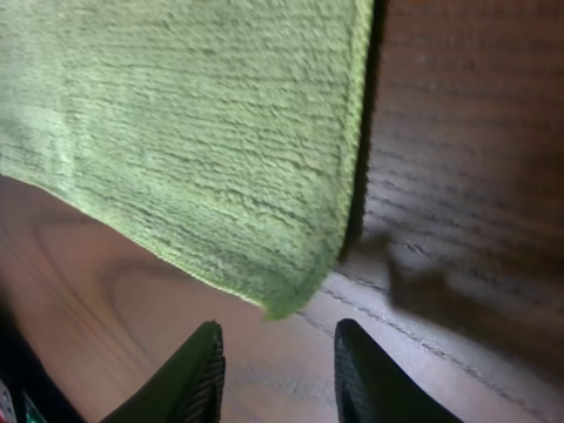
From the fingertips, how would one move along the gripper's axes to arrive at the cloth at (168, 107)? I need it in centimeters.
3.8 centimetres to the left, then 4.8 centimetres up, then 6.9 centimetres forward
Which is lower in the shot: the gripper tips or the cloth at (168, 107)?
the gripper tips
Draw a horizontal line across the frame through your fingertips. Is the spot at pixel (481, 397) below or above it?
below
